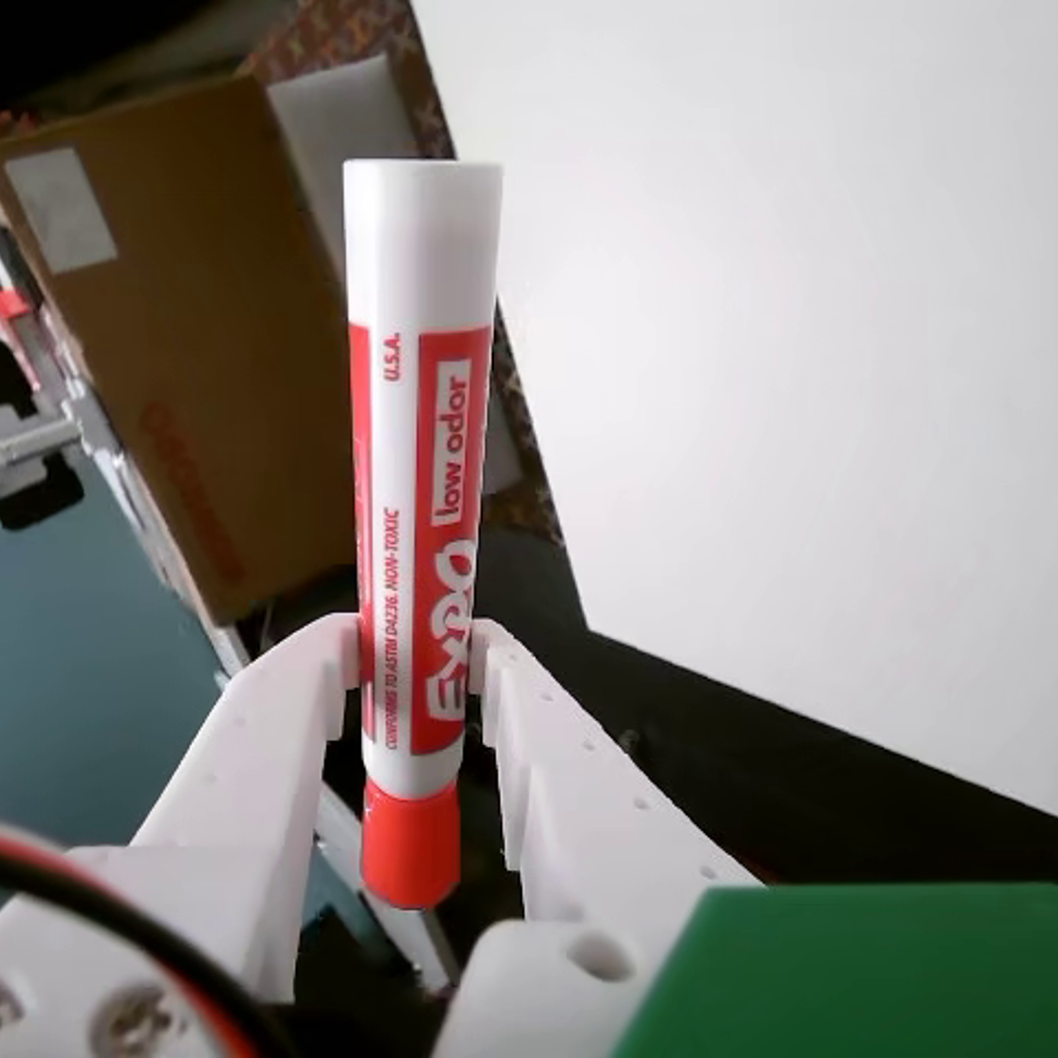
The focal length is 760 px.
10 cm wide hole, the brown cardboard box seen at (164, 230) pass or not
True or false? false
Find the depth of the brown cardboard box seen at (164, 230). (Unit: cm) about 67.5 cm
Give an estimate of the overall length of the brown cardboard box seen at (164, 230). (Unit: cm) about 45.8 cm
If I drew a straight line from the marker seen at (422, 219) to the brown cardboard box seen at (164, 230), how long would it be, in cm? about 65.3 cm
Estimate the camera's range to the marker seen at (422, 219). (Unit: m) about 0.106 m
